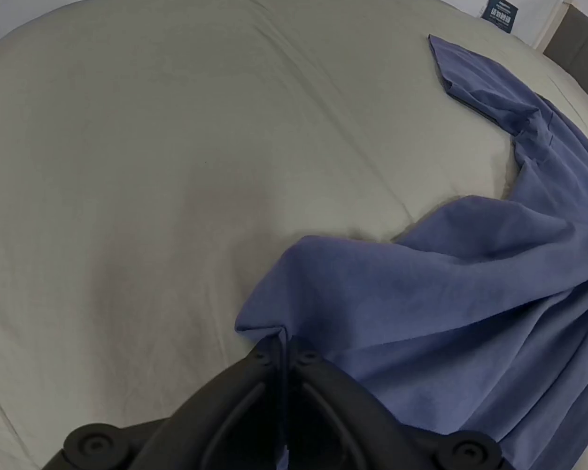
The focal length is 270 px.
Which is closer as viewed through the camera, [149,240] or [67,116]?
[149,240]

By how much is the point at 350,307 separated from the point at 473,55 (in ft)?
1.478

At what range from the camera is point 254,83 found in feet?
0.680

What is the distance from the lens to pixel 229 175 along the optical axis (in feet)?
0.539

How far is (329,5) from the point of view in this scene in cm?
33.0

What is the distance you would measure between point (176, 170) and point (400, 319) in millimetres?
162

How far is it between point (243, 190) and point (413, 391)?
154 mm

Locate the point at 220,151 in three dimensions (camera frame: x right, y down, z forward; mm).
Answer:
(-50, -57, 171)

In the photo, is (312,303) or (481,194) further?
(481,194)

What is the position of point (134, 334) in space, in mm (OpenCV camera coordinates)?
(-85, 54, 120)

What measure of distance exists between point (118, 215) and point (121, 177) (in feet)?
0.100

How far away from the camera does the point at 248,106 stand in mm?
193

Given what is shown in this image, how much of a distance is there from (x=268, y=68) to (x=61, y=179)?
0.677 feet

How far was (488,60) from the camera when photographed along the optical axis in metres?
0.295

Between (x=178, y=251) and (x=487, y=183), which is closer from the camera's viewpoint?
(x=178, y=251)

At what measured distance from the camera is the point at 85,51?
238 mm

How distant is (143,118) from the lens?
0.593 ft

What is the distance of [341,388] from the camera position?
0.236 feet

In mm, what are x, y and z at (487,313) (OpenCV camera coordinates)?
(120, 49, 133)

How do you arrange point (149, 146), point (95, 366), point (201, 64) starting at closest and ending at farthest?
1. point (95, 366)
2. point (149, 146)
3. point (201, 64)

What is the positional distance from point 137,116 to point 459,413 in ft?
1.022

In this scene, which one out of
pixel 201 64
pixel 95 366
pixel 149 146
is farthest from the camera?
pixel 201 64

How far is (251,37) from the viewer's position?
24.9 centimetres
